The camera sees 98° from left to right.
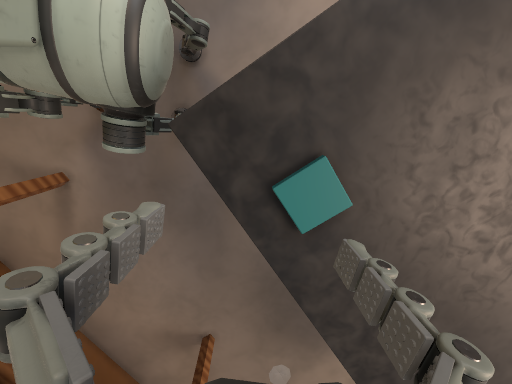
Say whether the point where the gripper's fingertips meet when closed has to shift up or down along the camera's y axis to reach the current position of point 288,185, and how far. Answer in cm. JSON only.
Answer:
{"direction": "up", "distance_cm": 3.9}

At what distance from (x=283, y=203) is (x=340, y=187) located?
0.273 feet

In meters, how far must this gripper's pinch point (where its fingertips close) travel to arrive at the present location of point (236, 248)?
1.095

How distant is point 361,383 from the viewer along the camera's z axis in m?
0.448

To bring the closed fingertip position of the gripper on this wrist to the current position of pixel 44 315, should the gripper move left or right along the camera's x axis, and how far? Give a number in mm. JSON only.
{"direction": "left", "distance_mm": 54}

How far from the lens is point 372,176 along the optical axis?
0.326 m

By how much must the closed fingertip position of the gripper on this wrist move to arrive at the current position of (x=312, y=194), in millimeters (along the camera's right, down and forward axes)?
(82, -26, 171)

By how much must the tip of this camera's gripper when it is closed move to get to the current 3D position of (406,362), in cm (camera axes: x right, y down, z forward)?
(5.9, 3.6, -6.2)

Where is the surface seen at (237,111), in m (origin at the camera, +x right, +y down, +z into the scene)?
(-0.025, -0.107, 0.297)

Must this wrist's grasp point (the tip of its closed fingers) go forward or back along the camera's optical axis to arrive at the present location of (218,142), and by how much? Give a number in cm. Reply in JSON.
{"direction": "forward", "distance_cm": 16.2}

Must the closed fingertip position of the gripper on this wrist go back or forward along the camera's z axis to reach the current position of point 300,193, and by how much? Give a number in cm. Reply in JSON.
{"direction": "forward", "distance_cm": 17.0}

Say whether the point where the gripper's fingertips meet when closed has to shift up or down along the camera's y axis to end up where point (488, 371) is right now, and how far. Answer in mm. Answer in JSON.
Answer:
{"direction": "down", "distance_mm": 27}

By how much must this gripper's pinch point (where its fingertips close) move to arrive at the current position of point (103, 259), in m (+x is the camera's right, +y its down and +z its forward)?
(-0.056, -0.004, -0.063)

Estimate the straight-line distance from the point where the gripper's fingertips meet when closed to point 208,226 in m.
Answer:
1.055

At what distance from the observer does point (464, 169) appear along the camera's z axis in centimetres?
32.5

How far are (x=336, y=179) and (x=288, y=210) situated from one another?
80mm

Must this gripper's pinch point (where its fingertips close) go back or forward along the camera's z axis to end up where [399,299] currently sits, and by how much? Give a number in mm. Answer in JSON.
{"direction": "back", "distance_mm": 48}

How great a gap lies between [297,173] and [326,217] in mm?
80

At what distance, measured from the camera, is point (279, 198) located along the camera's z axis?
1.045ft

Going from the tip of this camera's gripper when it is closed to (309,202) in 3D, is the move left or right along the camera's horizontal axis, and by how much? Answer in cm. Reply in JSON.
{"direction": "right", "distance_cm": 7.9}
